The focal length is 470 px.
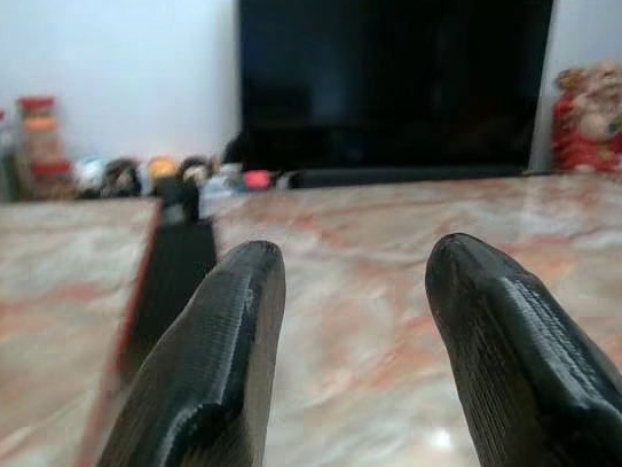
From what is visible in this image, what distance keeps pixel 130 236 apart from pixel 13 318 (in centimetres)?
23.9

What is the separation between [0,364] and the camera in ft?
1.310

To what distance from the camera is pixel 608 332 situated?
17.20 inches

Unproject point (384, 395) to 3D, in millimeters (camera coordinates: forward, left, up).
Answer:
(356, -56, -124)

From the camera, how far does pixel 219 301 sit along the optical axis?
0.232 ft

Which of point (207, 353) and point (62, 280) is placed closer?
point (207, 353)

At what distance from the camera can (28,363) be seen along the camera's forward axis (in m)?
0.399

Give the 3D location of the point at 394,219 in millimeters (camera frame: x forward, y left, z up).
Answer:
(761, -137, 22)

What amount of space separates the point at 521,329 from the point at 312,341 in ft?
1.220

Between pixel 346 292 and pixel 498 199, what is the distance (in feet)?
1.628

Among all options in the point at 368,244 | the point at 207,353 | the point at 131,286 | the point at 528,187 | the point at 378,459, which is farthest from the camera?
the point at 528,187

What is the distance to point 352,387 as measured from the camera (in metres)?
0.367

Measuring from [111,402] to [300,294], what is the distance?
21.6 centimetres

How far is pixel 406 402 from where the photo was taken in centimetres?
34.9

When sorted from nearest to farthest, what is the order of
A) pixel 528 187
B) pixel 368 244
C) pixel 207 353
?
pixel 207 353 < pixel 368 244 < pixel 528 187

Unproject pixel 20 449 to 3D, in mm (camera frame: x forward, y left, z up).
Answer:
(311, 191, -142)

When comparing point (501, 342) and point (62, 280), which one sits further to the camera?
point (62, 280)

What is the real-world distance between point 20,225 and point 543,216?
87.7 cm

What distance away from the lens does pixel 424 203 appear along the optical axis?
33.42 inches

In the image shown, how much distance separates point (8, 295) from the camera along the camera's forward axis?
0.515 m

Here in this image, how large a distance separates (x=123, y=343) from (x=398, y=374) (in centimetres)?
25.4

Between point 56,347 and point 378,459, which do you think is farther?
point 56,347

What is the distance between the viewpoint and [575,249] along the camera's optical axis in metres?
0.632
